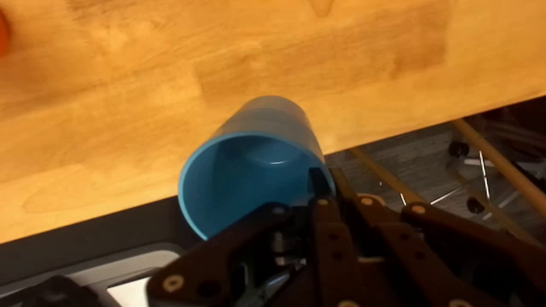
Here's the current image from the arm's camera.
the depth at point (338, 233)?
99 mm
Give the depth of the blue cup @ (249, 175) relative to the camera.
224 mm
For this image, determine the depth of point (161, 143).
339 mm
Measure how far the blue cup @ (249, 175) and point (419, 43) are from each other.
245 mm
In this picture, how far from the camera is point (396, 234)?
98 mm
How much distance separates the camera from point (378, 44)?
328 mm
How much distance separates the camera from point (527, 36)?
351 mm
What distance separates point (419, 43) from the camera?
335 mm
